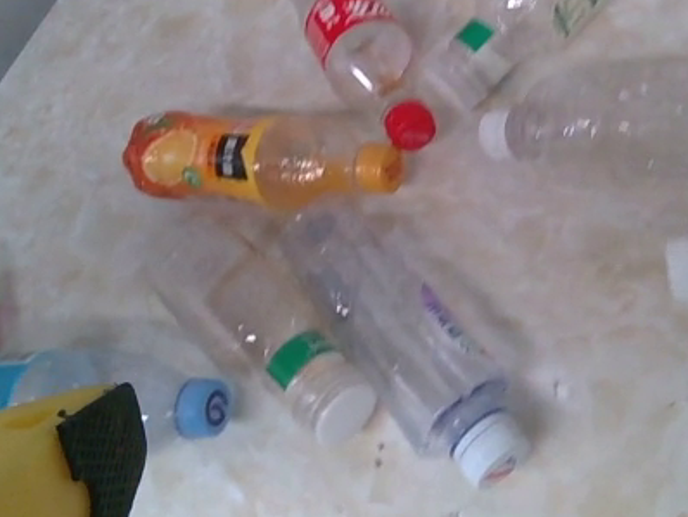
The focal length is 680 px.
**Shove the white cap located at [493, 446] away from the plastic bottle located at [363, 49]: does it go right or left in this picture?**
right

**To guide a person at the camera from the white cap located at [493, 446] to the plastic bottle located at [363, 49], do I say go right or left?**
left

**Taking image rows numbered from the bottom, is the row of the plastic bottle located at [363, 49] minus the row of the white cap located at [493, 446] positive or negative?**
positive

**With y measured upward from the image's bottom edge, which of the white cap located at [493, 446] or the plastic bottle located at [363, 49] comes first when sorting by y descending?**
the plastic bottle

